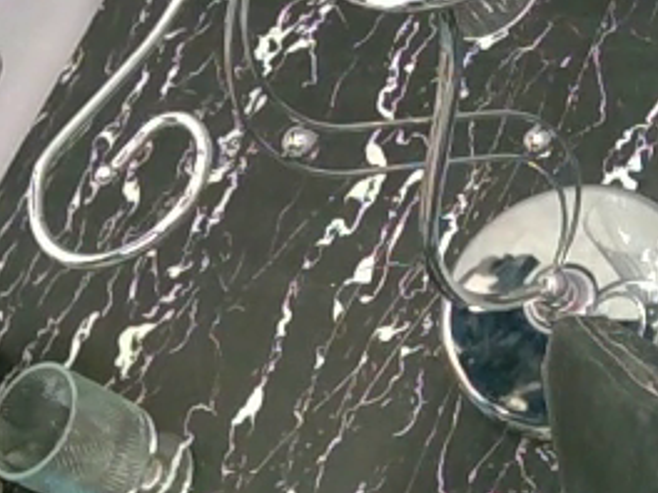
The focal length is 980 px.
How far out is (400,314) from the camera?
0.58 meters

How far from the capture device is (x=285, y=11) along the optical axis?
0.77m

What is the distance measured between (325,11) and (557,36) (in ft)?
0.66

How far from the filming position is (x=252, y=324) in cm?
64.1

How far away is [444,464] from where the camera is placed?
524 mm

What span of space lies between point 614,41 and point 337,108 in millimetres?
195

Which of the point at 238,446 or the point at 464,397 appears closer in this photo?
the point at 464,397

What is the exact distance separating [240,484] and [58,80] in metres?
0.48

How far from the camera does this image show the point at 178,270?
0.70 m

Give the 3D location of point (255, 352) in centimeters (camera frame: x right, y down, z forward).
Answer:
(-4.7, 6.7, 62.9)

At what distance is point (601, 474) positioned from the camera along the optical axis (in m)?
0.13

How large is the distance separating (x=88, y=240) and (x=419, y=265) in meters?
0.30

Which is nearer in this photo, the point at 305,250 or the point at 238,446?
the point at 238,446

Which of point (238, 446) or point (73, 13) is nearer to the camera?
point (238, 446)

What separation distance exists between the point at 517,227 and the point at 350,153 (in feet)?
0.53

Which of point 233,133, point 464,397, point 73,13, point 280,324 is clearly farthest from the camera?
point 73,13

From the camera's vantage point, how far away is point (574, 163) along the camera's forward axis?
22.32 inches

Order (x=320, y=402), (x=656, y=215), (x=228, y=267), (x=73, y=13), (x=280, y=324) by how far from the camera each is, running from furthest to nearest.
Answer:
1. (x=73, y=13)
2. (x=228, y=267)
3. (x=280, y=324)
4. (x=320, y=402)
5. (x=656, y=215)

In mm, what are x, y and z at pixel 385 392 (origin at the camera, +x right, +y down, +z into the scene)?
(32, 83, 564)

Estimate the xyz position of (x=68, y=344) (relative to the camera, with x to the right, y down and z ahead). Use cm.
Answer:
(-19.4, 7.3, 72.7)

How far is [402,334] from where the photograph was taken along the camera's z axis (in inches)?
22.69

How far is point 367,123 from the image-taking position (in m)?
0.66

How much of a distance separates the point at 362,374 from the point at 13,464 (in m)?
0.20
